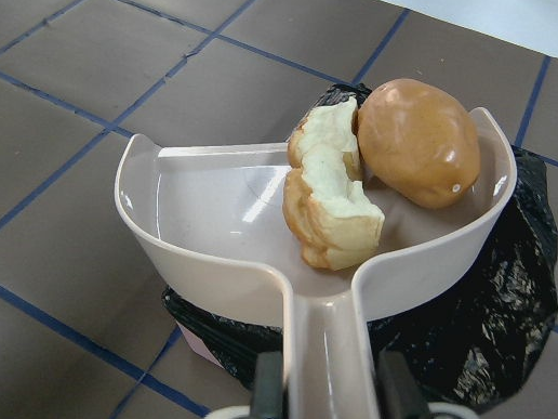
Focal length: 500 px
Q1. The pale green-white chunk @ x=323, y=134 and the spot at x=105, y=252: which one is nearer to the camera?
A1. the pale green-white chunk @ x=323, y=134

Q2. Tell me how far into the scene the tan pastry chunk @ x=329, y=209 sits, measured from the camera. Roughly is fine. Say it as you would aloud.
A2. twenty-six centimetres

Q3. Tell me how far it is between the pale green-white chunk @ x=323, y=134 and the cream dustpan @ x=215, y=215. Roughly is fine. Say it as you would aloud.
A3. eight centimetres

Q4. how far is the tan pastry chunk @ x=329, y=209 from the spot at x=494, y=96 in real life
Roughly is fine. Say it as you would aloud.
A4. fifty-six centimetres

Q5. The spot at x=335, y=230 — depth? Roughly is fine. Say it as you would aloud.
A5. twenty-six centimetres

